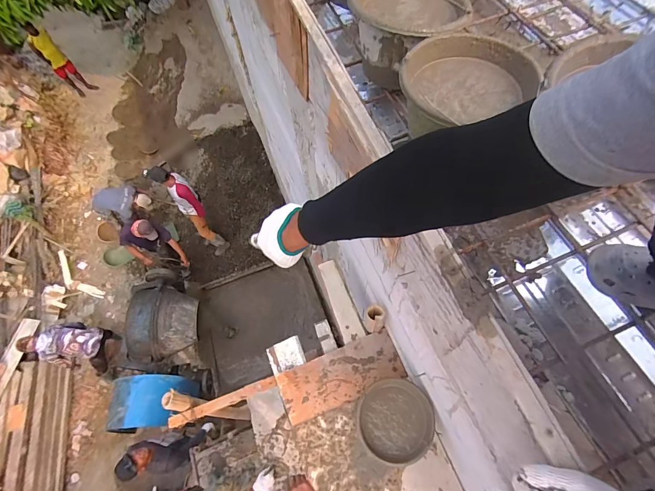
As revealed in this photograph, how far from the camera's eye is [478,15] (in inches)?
37.47

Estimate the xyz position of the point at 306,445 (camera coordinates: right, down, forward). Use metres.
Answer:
(-0.073, 0.695, 1.173)

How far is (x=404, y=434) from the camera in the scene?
1.081 m

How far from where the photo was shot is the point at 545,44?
861 mm

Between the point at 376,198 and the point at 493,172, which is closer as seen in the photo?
the point at 493,172

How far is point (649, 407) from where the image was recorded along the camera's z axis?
552 mm

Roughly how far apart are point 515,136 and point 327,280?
1221 millimetres

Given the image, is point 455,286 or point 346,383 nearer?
point 455,286

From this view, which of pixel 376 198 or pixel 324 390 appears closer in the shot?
pixel 376 198

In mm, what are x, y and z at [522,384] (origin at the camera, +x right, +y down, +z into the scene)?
(285, 203, 492)

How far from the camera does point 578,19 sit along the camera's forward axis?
0.949 metres

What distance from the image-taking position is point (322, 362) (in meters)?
1.286

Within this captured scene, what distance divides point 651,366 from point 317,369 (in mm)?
957

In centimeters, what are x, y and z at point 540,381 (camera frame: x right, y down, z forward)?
(35.6, 22.8, 56.3)

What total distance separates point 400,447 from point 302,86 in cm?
122.4

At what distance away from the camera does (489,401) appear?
25.23 inches

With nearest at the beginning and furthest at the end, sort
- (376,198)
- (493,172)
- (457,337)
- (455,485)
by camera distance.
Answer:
1. (493,172)
2. (376,198)
3. (457,337)
4. (455,485)

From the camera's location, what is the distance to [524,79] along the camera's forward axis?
0.600 metres

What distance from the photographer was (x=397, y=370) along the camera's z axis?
1.281m

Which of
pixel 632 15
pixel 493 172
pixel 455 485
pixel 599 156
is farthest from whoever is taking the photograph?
pixel 455 485

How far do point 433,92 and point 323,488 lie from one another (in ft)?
4.026

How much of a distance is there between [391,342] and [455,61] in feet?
3.272

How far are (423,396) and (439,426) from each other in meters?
0.152
